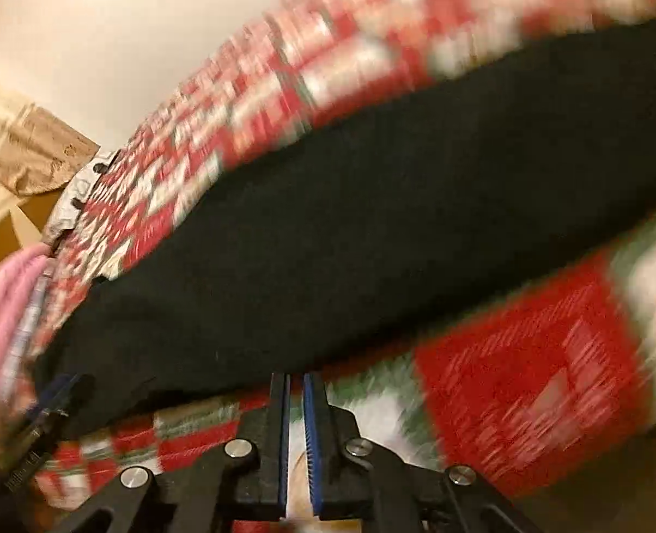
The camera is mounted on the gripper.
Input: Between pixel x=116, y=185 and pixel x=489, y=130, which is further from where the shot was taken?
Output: pixel x=116, y=185
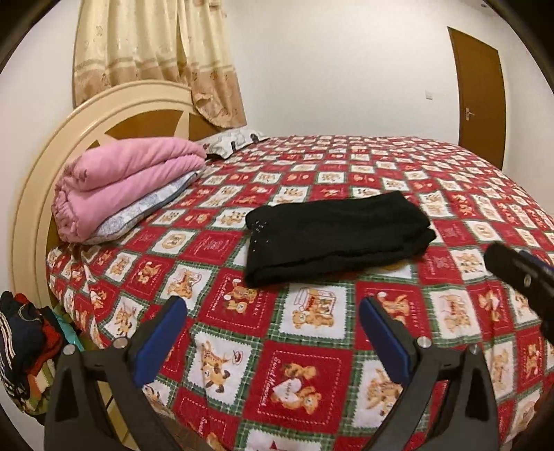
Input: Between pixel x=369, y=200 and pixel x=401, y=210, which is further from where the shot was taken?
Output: pixel x=369, y=200
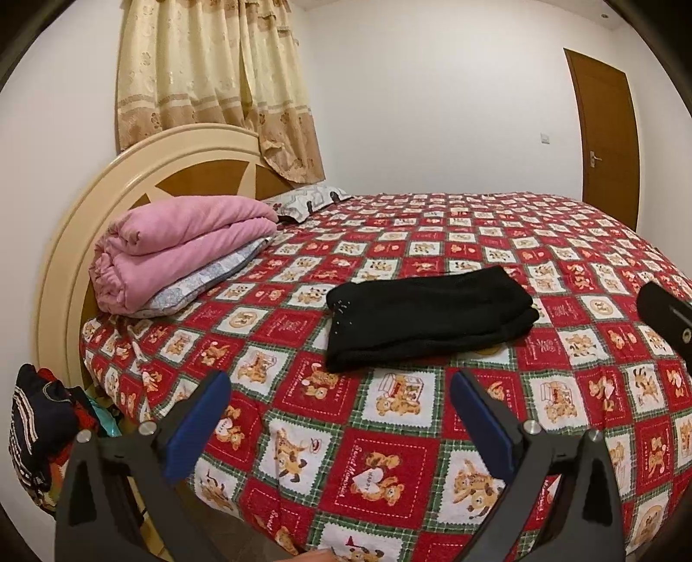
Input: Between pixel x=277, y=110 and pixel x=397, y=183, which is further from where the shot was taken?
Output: pixel x=397, y=183
